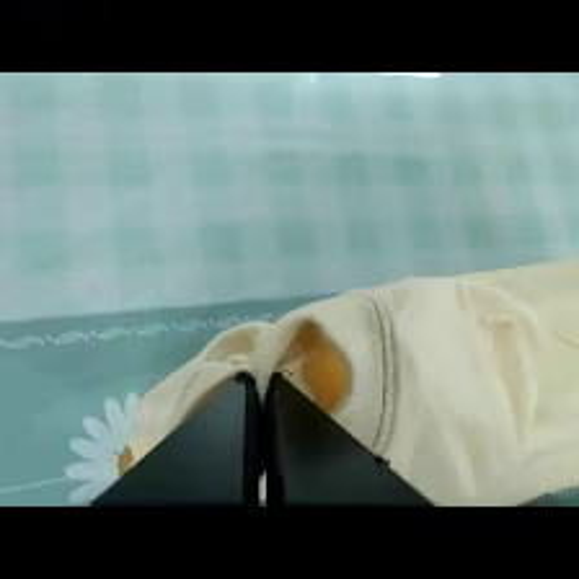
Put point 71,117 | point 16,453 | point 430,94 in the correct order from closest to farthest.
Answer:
point 16,453 < point 71,117 < point 430,94

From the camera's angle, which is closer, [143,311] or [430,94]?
[143,311]

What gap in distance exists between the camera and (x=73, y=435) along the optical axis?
491 millimetres

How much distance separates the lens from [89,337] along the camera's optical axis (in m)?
0.52

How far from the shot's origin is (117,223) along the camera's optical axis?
0.55 metres

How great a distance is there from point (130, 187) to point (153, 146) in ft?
0.17

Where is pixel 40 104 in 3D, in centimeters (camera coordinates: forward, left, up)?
(55.4, 20.5, 17.4)

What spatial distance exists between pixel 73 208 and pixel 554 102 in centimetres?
63.4

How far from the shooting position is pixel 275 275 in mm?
594

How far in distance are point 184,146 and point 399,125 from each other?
25.8 centimetres

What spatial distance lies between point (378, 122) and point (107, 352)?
0.40m

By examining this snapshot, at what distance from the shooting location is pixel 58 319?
509mm

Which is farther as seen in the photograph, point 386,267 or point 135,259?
point 386,267

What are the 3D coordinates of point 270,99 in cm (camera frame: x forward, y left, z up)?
(64.8, 0.0, 20.9)

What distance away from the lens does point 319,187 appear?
640 mm

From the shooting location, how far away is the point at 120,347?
52.2 centimetres

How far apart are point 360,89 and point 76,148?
32.6 cm

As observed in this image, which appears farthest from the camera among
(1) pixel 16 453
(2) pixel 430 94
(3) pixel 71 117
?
(2) pixel 430 94

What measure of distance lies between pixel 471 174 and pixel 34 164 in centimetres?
47.9

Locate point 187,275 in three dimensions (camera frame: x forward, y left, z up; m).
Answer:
(0.560, 0.074, 0.022)

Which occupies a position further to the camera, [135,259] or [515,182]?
[515,182]

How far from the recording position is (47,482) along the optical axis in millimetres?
479

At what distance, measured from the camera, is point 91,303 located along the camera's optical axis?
0.52 metres
